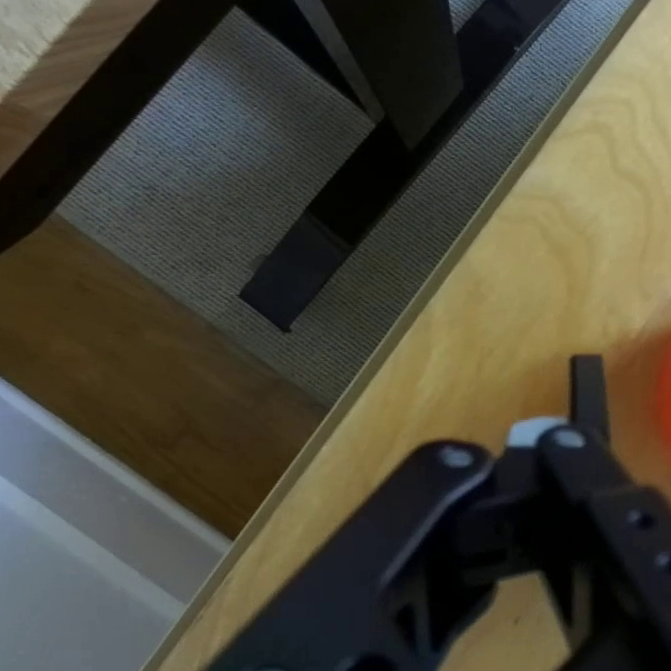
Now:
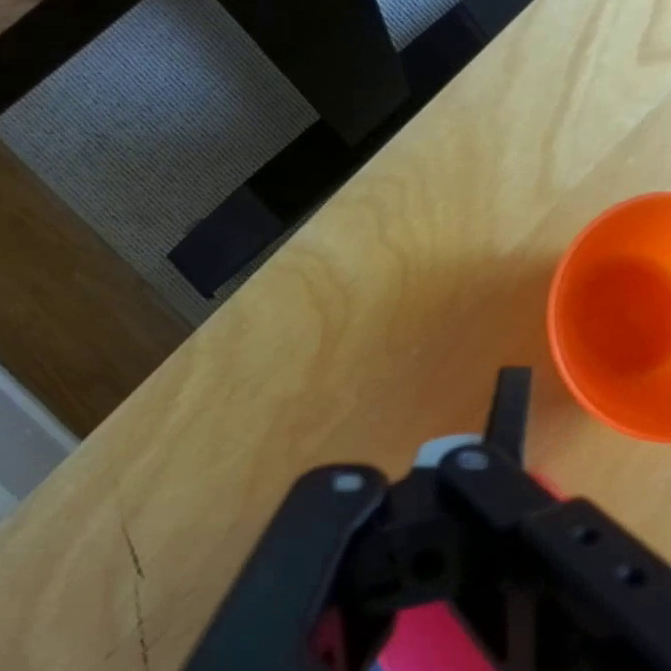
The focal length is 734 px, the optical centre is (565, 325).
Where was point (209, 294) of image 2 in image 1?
[286, 328]
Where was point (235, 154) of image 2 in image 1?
[285, 184]
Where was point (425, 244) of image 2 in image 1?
[664, 166]
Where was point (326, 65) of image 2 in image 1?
[397, 57]
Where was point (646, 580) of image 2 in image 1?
on the gripper
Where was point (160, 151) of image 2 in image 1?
[209, 193]
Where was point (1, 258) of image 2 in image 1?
[68, 327]
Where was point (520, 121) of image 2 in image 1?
out of view
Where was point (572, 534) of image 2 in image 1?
on the gripper
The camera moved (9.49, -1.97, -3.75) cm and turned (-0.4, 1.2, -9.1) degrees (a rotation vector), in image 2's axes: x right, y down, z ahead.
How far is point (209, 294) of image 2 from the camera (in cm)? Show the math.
Match in image 1: (286, 328)
Lens distortion: small
With the camera's turn undone = (286, 328) rotated by (0.4, -1.2, 9.1) degrees = (272, 277)
Shift in x = 272 - 209 = 63 px
Pixels from centre = 272 - 565 = -293 px
Depth = (focal length · move right - pixels from centre · move ahead) / shift = (734 · 9.49 - (-293) · (-3.75)) / 63 = (6965.66 - 1098.75) / 63 = 5866.91 / 63 = 93.1 cm
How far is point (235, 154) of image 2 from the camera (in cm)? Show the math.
Match in image 1: (285, 184)
Lens distortion: small
With the camera's turn undone = (285, 184) rotated by (0.4, -1.2, 9.1) degrees = (293, 133)
Shift in x = 293 - 235 = 58 px
Pixels from centre = 293 - 565 = -272 px
Depth = (focal length · move right - pixels from centre · move ahead) / shift = (734 · 9.49 - (-272) · (-3.75)) / 58 = (6965.66 - 1020) / 58 = 5945.66 / 58 = 102.5 cm
